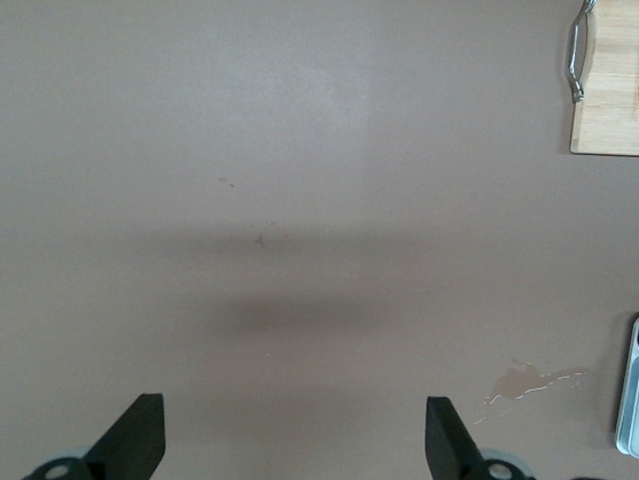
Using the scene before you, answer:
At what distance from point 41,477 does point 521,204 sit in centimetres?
55.4

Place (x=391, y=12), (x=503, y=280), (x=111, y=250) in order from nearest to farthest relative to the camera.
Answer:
(x=391, y=12)
(x=111, y=250)
(x=503, y=280)

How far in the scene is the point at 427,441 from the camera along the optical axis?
14.7cm

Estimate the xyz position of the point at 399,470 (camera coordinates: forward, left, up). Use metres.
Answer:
(0.607, -0.110, -0.316)

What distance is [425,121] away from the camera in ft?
1.72

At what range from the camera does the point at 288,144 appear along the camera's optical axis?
51.9 cm

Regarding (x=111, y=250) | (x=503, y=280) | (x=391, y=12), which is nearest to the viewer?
(x=391, y=12)

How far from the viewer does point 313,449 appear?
594 millimetres

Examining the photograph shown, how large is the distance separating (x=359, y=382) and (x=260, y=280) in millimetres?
187

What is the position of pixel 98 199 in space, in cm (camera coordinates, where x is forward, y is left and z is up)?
(51.9, 25.8, 4.8)

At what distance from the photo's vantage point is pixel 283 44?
498mm

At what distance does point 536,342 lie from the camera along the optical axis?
58.3cm

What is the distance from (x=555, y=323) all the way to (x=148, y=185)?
1.782 ft

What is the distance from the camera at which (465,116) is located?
524 millimetres

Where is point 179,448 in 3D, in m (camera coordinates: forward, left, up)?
(0.583, 0.183, -0.273)

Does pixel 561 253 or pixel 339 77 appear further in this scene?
pixel 561 253

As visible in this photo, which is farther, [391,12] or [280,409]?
[280,409]

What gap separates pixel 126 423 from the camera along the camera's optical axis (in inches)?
5.07

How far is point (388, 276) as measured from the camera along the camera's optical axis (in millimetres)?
555

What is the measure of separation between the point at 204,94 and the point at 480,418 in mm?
544

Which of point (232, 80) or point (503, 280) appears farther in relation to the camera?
point (503, 280)

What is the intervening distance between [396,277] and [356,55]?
26.7 centimetres

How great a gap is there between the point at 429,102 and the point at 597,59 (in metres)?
0.21
